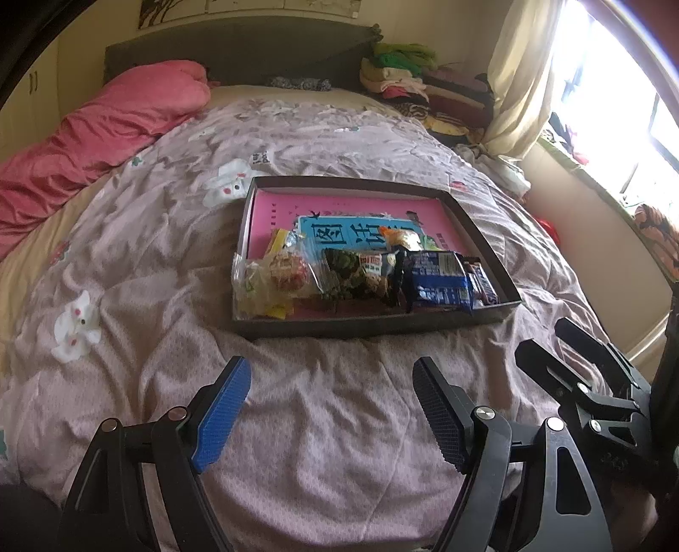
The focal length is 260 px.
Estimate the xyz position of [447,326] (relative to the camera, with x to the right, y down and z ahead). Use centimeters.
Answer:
(11.2, 3.5, 24.3)

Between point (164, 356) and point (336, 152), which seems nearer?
point (164, 356)

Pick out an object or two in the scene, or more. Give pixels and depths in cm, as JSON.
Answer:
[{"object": "pink book", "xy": [352, 207], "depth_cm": 35.0}]

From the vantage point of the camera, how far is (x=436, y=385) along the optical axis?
0.090 meters

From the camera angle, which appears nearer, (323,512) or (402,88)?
(323,512)

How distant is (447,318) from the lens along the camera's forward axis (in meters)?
0.229

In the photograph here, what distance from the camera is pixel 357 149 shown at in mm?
549

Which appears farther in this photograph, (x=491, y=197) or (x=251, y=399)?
(x=491, y=197)

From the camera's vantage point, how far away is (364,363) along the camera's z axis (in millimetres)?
210

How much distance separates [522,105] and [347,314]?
1.874 metres

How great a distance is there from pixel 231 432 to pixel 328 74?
2.083 m

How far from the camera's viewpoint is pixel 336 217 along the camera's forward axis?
0.329 m

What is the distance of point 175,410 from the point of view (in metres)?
0.070

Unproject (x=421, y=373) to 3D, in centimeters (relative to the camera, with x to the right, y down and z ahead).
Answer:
(3.8, 3.5, 10.5)

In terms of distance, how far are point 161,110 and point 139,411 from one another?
2.376ft

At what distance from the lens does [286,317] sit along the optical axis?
0.221m

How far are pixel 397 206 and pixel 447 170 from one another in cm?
31.8

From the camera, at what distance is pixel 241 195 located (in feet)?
1.082
